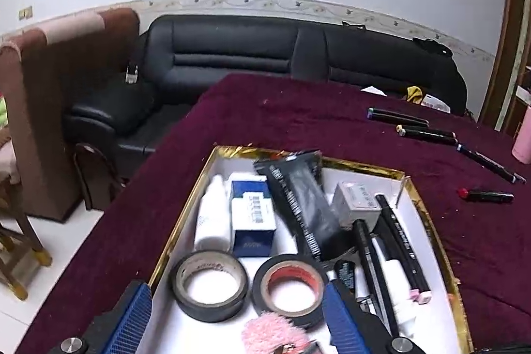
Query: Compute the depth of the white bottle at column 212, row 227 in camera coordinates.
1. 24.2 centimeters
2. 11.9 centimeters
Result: 1. 24.2 centimeters
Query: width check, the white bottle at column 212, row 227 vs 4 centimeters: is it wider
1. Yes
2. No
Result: 2. No
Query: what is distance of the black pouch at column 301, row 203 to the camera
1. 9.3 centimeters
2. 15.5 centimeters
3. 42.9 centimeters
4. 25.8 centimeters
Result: 4. 25.8 centimeters
